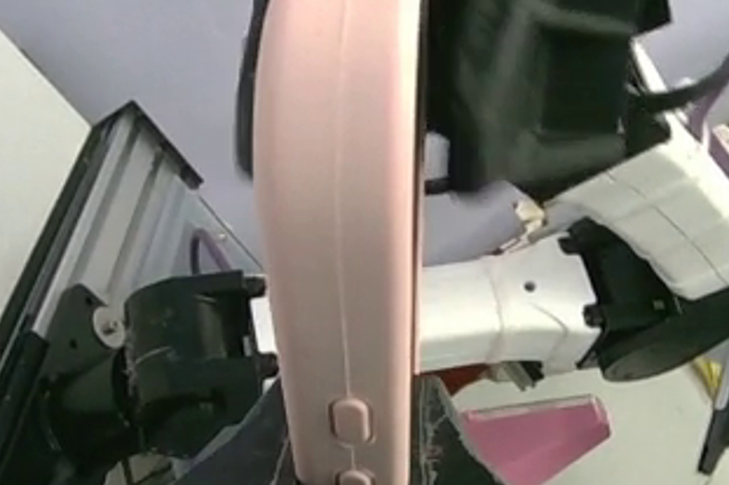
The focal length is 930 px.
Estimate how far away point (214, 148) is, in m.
0.793
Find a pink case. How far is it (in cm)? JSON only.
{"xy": [338, 139], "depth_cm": 7.0}
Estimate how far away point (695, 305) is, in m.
0.410
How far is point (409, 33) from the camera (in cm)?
7.2
